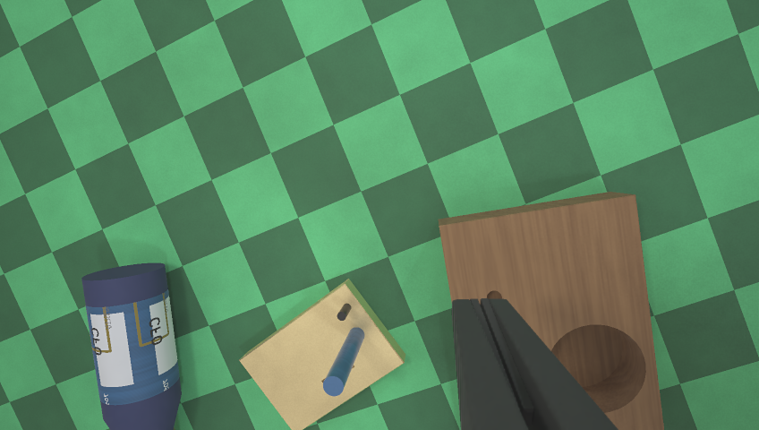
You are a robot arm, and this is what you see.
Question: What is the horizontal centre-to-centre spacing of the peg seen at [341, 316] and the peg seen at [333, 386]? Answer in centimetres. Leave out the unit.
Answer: 1.7

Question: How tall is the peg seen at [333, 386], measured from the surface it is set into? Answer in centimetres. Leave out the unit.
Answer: 5.7

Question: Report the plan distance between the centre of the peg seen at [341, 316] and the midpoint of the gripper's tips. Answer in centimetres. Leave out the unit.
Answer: 7.5

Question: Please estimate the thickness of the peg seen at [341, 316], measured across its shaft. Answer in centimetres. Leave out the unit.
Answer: 0.5

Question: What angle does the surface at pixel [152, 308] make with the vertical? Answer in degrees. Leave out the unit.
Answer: 18

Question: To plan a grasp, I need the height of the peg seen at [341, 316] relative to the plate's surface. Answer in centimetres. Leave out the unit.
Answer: 1.4

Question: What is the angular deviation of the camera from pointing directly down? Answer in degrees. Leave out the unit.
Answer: 10

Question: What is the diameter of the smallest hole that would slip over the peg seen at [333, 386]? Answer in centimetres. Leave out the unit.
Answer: 1.0

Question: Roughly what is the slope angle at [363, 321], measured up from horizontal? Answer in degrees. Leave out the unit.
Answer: 0

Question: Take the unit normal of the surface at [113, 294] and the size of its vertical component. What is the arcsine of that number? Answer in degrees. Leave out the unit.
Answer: 69

